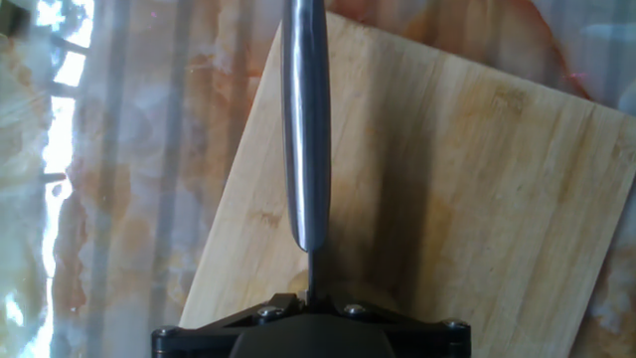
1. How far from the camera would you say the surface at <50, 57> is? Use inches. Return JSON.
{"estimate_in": 11.5}
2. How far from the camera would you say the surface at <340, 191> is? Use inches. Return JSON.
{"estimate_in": 10.9}
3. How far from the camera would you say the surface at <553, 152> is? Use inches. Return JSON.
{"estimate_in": 10.9}
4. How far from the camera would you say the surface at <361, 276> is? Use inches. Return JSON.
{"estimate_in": 11.0}
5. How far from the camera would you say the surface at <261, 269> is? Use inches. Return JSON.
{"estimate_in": 11.0}
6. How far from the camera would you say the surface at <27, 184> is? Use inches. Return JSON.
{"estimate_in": 11.6}
